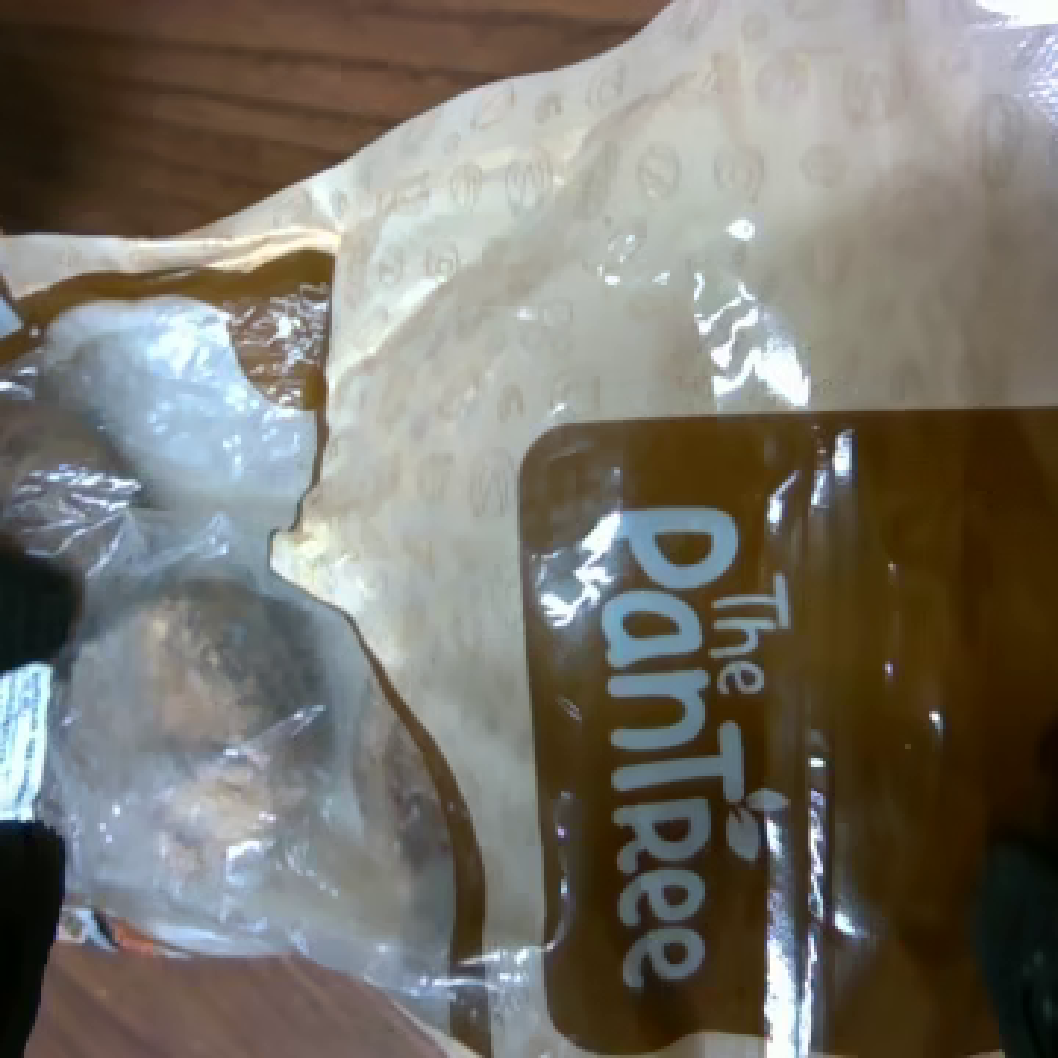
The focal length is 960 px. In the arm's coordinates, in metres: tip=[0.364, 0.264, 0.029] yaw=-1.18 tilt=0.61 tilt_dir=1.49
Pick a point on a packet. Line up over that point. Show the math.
Packet: pixel (689, 527)
Spot straight below the gripper: (577, 827)
Offset right in the image ~ 0.011 m
Offset up in the image ~ 0.034 m
Image right, in the arm's axes = (cos(yaw), sin(yaw)) = (cos(-1.18), sin(-1.18)) = (0.381, -0.925)
Image up, in the arm's axes = (-sin(yaw), cos(yaw)) = (0.925, 0.381)
Move = offset right * image right + offset up * image up = 0.011 * (0.381, -0.925) + 0.034 * (0.925, 0.381) = (0.036, 0.003) m
Target = tip + move = (0.364, 0.264) + (0.036, 0.003) = (0.400, 0.267) m
Distance to move = sqrt(0.036**2 + 0.003**2) = 0.036 m
Already lined up (within 0.02 m)? 0.036 >= 0.02, so no
